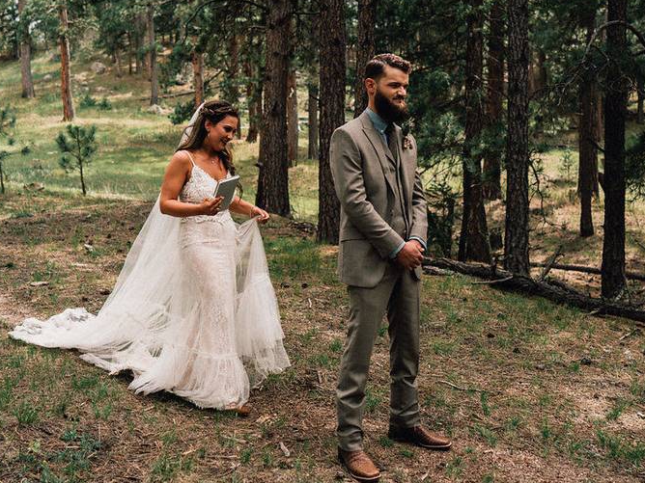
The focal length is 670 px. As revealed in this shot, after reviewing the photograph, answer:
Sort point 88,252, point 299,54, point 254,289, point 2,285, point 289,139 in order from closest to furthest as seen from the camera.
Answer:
point 254,289 < point 2,285 < point 88,252 < point 299,54 < point 289,139

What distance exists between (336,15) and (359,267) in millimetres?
7561

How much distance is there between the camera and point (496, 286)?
10.0 metres

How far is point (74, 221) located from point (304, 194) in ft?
43.8

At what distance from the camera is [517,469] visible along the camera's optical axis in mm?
4888

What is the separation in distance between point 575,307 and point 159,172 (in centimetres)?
2393

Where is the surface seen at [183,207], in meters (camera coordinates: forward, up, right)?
(5.28, 0.26, -1.08)

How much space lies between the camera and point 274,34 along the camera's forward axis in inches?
569

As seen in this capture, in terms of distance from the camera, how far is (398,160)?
464 cm

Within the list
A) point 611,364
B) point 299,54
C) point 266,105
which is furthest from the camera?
point 299,54

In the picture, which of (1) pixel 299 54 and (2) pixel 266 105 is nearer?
(2) pixel 266 105

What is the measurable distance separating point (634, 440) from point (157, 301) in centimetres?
416

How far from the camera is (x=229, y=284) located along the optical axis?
552 cm

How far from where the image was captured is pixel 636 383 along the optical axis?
264 inches

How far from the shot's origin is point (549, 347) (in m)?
7.58

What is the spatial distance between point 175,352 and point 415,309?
2045 mm

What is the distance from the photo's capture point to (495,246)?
17.0 meters

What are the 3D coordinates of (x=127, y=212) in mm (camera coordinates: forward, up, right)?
(14109, 607, -4035)

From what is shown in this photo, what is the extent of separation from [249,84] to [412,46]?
445 centimetres

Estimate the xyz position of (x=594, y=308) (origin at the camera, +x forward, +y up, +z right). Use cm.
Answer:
(906, -91, 368)

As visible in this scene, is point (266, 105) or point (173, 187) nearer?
point (173, 187)

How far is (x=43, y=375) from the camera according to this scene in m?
5.66

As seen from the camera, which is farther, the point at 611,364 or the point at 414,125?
the point at 414,125
